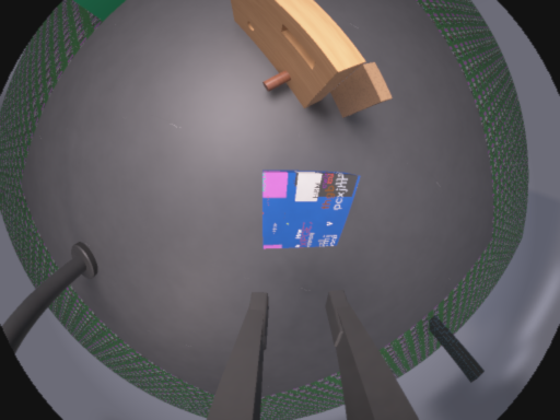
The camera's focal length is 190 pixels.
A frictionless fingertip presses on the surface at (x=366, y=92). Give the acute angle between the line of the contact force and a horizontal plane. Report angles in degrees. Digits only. 0
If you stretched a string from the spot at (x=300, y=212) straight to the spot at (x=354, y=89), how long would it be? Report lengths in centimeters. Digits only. 17.1
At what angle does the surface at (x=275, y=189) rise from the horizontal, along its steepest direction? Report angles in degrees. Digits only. 23
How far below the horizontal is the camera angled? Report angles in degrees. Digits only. 73
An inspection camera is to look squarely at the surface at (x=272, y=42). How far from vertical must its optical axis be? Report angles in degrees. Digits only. 90
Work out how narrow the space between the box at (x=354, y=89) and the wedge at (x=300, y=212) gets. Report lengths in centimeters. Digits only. 8.1
